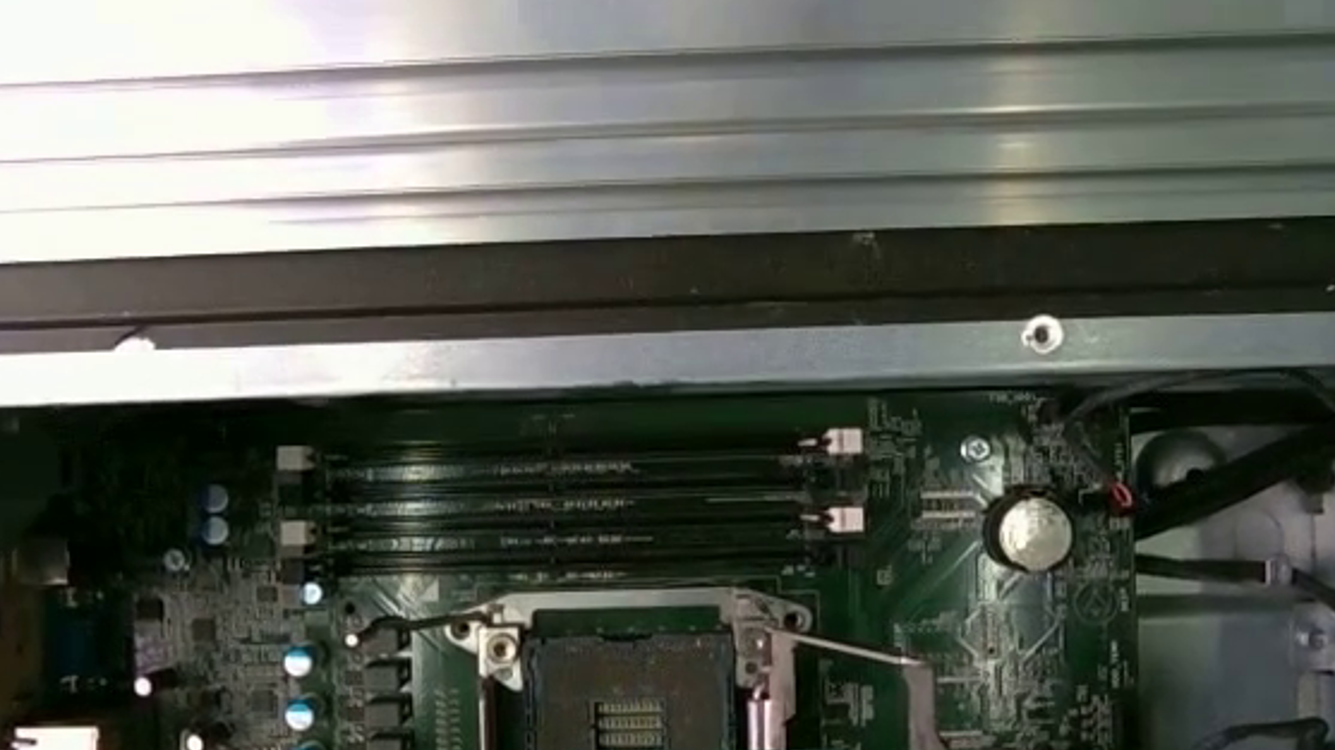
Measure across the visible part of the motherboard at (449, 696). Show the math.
Real span ≈ 29.5 cm
Endpoints: (64, 711), (1134, 670)
Span in pixels = √((1134 - 64)² + (711 - 670)²) = 1071 px
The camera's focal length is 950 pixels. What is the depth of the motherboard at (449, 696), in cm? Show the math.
Depth = focal length · real span / span in pixels = 950 · 29.5 / 1071 = 26.2 cm
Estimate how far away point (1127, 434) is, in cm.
26.4
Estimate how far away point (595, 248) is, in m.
0.119
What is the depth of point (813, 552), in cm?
26.2
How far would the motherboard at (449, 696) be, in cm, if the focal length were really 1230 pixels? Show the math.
Depth = focal length · real span / span in pixels = 1230 · 29.5 / 1071 = 33.9 cm
